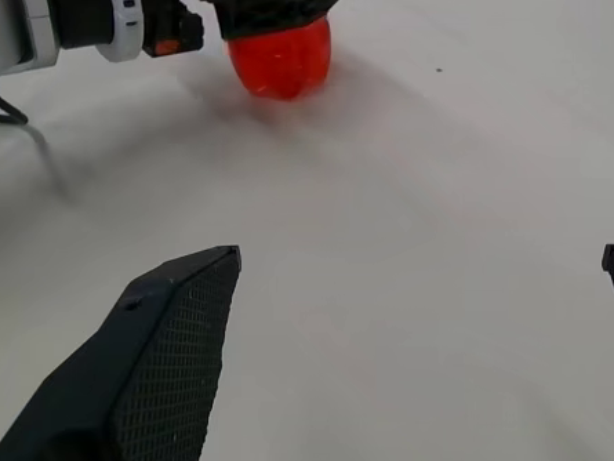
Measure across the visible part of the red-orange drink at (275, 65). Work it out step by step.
True size ≈ 6.0 cm
Edges: (237, 76), (330, 51)
Size in pixels = √((330 - 237)² + (76 - 51)²) = 96 px
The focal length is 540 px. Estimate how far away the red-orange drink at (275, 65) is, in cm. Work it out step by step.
Distance from the camera = focal length × true size / size in pixels = 540 × 6.0 / 96 = 33.8 cm
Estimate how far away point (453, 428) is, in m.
0.193
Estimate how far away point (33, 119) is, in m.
0.337
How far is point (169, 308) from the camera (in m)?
0.073
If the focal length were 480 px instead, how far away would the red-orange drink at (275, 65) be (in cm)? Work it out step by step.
Distance from the camera = focal length × true size / size in pixels = 480 × 6.0 / 96 = 30.0 cm
